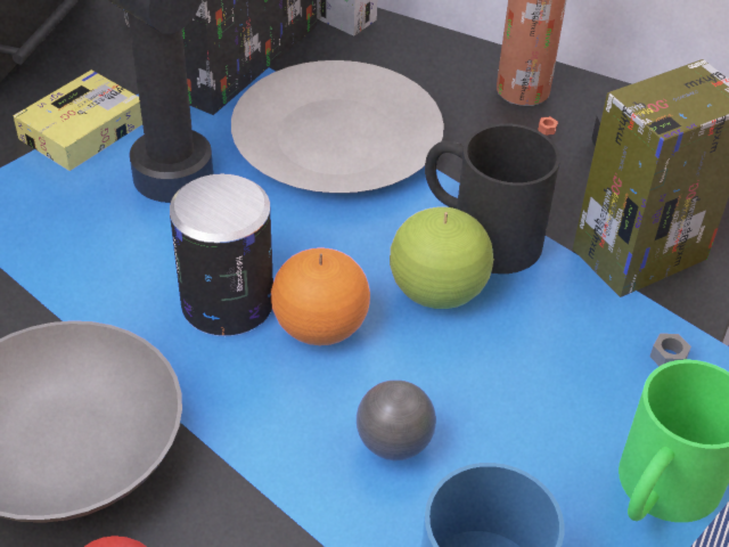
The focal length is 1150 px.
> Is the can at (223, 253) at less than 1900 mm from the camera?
yes
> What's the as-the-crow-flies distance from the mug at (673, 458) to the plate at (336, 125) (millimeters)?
481 mm
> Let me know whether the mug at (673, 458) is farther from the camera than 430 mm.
yes
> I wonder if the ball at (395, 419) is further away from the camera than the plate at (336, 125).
no
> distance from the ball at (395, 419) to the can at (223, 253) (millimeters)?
174 mm
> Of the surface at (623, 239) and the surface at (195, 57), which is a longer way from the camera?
the surface at (195, 57)
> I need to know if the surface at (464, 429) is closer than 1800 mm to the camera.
yes
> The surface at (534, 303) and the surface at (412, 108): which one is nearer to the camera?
the surface at (534, 303)
